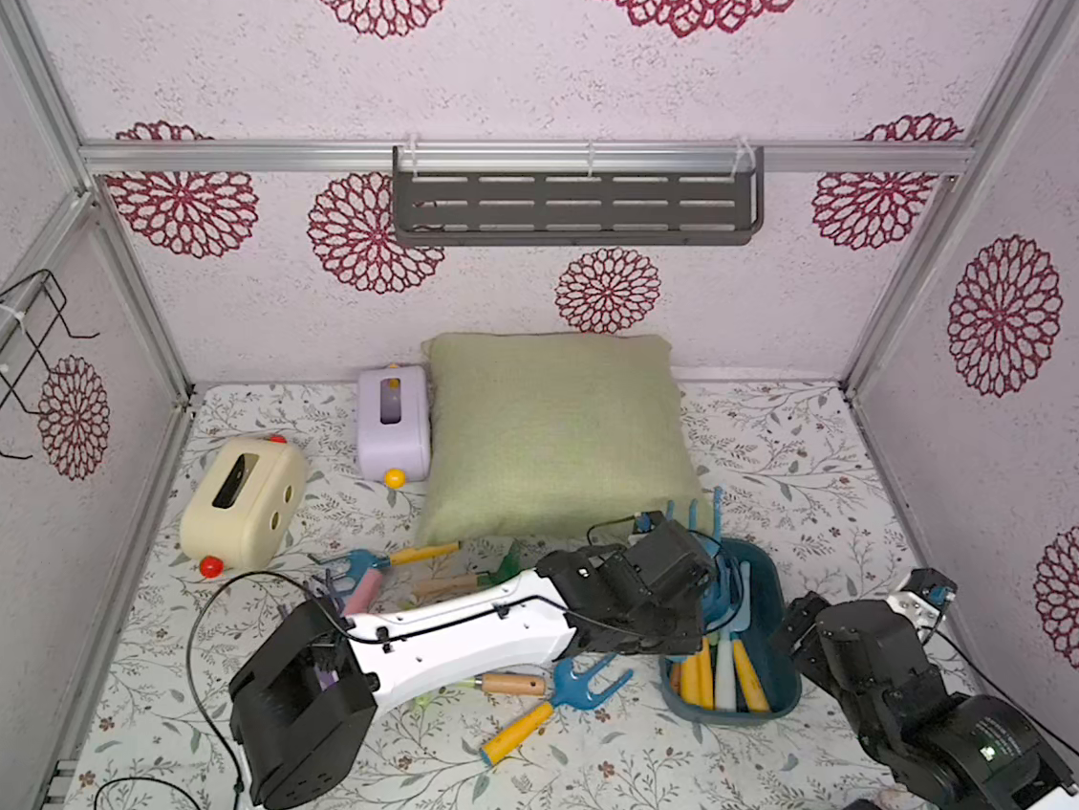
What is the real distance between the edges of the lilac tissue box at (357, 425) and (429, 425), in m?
0.108
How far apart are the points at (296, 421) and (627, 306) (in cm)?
58.5
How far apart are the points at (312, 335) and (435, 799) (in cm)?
74.8
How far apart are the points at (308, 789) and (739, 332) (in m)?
1.016
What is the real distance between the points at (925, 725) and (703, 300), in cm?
80.0
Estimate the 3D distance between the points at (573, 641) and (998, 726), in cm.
29.7
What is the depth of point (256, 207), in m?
1.029
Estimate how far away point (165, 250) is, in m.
1.070
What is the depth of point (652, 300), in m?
1.170
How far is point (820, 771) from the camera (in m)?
0.841
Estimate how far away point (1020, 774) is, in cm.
47.9
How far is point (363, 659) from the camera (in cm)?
47.5
